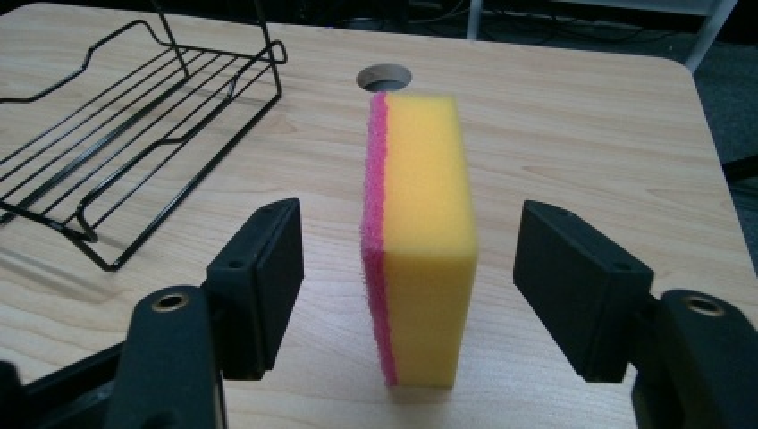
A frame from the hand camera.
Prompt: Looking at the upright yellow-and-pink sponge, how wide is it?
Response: I'd estimate 2.9 centimetres.

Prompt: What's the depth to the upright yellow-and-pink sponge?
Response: That's 9.7 centimetres.

